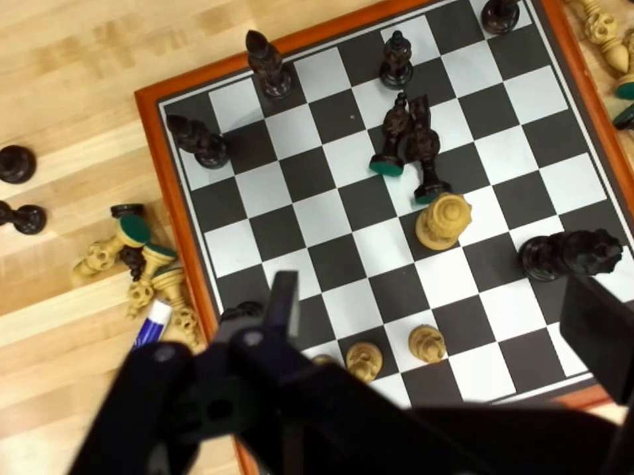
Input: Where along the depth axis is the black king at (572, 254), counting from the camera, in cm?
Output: about 28 centimeters
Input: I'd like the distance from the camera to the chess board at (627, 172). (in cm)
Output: about 38 centimeters
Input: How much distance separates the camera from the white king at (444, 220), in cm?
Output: about 29 centimeters
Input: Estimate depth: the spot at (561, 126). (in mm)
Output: about 382 millimeters
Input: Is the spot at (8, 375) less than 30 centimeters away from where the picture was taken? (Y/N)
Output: N
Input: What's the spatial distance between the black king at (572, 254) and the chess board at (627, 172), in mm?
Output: about 150 millimeters
